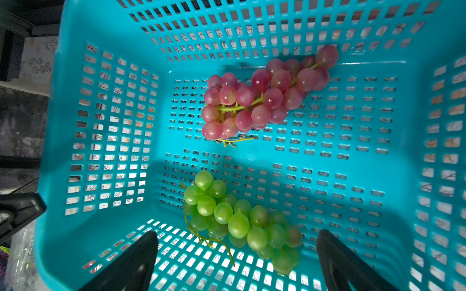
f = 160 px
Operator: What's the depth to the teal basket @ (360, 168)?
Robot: around 15.8 centimeters
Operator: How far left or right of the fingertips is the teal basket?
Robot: right: 11.9 centimeters
